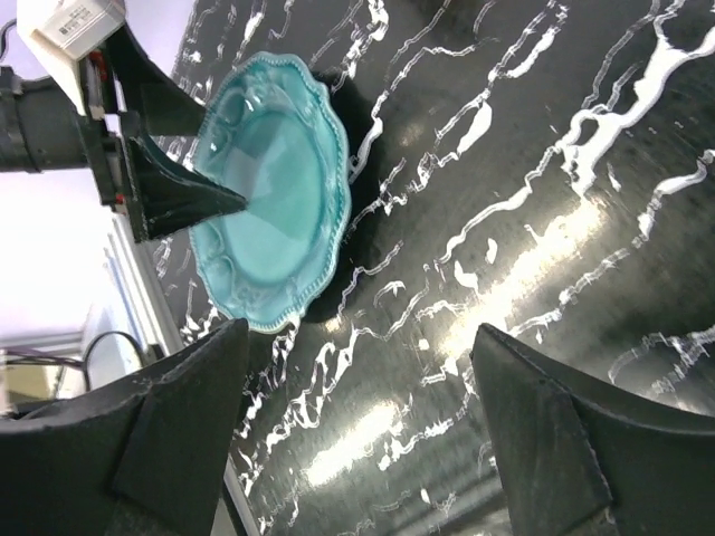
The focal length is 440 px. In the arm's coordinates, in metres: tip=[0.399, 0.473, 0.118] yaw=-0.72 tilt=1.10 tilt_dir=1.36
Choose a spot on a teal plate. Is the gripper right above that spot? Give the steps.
Teal plate: pixel (272, 144)
Going straight down, the gripper lands at: (495, 313)
Offset right in the image ~ -0.175 m
Offset up in the image ~ 0.122 m
Image right, in the arm's axes = (cos(yaw), sin(yaw)) = (cos(-0.72), sin(-0.72)) = (0.752, -0.659)
Image up, in the arm's axes = (-sin(yaw), cos(yaw)) = (0.659, 0.752)
Move = offset right * image right + offset up * image up = -0.175 * (0.752, -0.659) + 0.122 * (0.659, 0.752) = (-0.051, 0.207) m
New position = tip + move = (0.399, 0.473) + (-0.051, 0.207) = (0.348, 0.680) m
Distance to move = sqrt((-0.051)**2 + 0.207**2) = 0.213 m
Lined up (within 0.02 m)? 0.213 >= 0.02, so no
